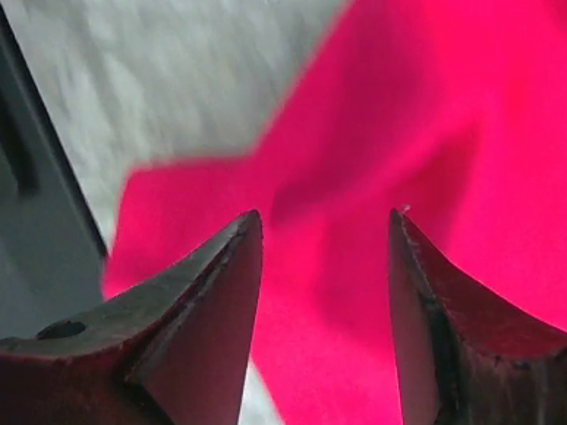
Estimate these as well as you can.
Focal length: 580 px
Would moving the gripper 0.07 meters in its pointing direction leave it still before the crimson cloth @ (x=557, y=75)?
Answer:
no
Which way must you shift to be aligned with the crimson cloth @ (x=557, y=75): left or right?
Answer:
right
